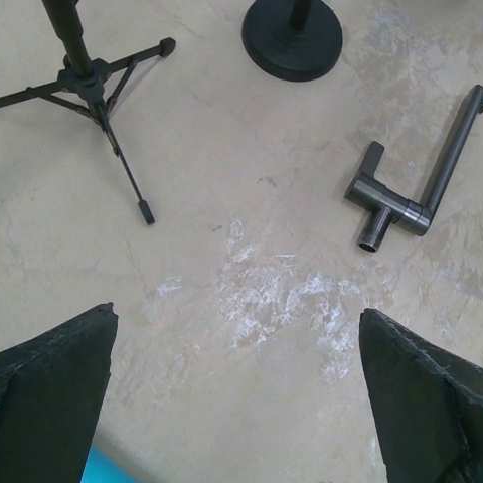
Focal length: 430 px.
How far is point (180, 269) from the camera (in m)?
0.384
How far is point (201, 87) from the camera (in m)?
0.437
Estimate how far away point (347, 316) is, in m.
0.397
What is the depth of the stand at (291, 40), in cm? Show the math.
Physical span ≈ 10.7 cm
Edges: (243, 40), (341, 40)
Span in the image = 341 − 243 = 98 px
Distance = focal length × physical span ÷ span in the image = 430 × 10.7 ÷ 98 = 46.9 cm
